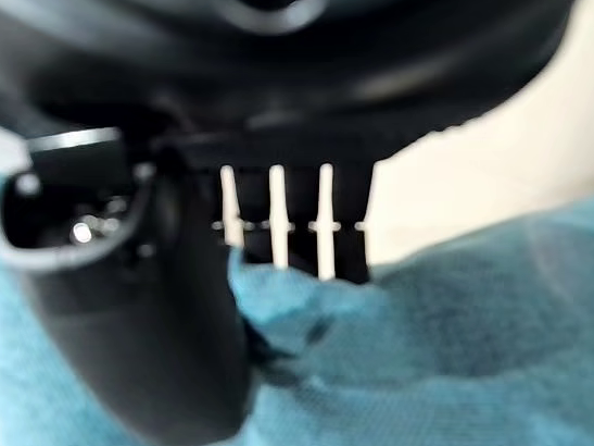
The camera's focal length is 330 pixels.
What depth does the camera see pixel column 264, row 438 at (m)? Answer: about 0.115 m
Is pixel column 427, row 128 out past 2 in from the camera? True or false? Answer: true
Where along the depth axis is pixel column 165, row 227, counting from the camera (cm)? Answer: about 7.1 cm
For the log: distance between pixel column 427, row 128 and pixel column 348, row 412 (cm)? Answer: about 9.6 cm
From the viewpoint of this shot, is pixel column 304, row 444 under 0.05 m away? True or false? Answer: false
